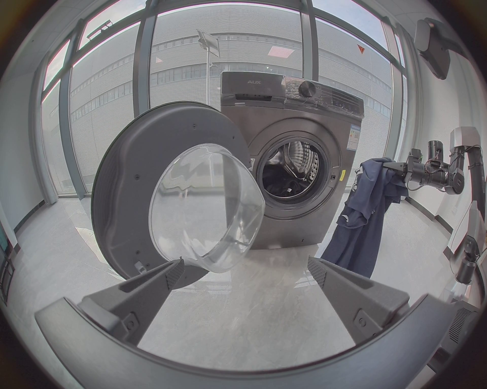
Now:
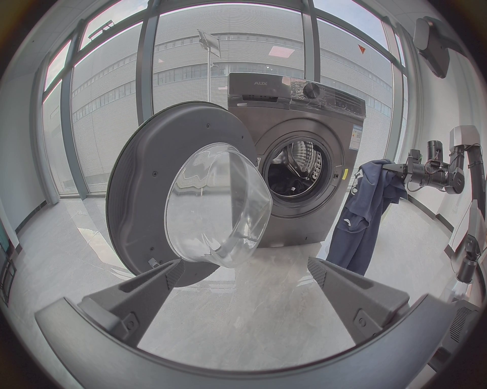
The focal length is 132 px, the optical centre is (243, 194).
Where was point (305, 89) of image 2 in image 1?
[300, 88]
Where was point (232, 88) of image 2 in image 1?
[225, 87]
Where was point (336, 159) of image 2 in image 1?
[333, 160]
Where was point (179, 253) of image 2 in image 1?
[166, 256]
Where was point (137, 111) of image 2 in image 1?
[134, 111]
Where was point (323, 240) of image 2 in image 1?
[320, 242]
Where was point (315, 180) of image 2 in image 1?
[312, 181]
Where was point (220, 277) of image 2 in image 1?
[217, 278]
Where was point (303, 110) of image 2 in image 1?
[299, 109]
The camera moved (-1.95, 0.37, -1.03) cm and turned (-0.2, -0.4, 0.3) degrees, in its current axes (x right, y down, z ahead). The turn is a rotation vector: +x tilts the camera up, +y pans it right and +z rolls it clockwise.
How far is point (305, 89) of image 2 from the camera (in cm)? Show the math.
In image 1: (300, 88)
Lens distortion: too large to triangulate
Estimated depth ≈ 35.3 cm
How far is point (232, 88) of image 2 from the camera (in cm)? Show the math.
In image 1: (225, 87)
Lens distortion: too large to triangulate
Estimated depth ≈ 35.7 cm
